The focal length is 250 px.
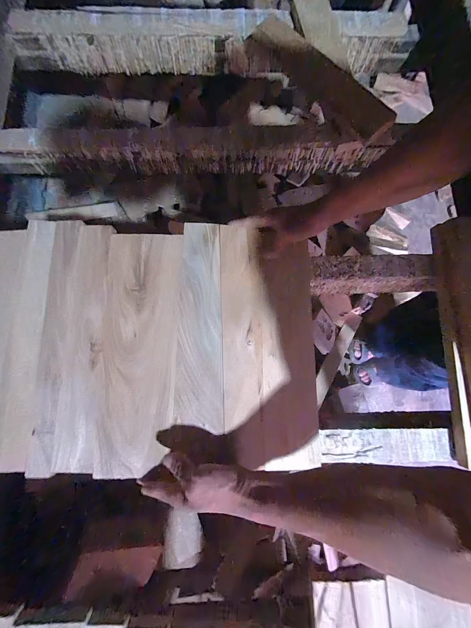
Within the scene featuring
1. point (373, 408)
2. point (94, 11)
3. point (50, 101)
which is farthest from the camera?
point (373, 408)

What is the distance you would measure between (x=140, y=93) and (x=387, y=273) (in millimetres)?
1105

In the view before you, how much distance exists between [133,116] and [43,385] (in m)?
1.091

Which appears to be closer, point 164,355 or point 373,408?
point 164,355

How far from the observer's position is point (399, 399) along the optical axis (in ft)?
3.671

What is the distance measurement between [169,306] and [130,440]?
0.719 ft

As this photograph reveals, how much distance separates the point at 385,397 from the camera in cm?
111.8

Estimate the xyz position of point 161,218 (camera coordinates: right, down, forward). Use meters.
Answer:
(-0.284, -0.367, 0.965)

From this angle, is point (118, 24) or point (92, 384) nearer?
point (92, 384)

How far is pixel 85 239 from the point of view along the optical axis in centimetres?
45.8

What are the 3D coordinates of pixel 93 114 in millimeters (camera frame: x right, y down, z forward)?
(-535, -750, 944)

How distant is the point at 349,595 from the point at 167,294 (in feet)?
1.753

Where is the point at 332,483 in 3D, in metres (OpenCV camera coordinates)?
(0.107, 0.187, 0.277)

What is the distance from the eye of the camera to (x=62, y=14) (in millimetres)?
571

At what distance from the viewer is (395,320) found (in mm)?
1067

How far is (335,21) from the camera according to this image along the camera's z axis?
602 millimetres

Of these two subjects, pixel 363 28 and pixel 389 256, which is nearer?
pixel 389 256

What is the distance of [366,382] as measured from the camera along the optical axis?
109.4 cm

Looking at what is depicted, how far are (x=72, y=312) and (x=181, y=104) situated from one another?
107.3 centimetres

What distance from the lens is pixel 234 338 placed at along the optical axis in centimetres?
42.6

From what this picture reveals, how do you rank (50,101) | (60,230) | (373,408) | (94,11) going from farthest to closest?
(373,408)
(50,101)
(94,11)
(60,230)

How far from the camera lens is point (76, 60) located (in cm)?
62.9

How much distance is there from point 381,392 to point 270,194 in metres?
1.037
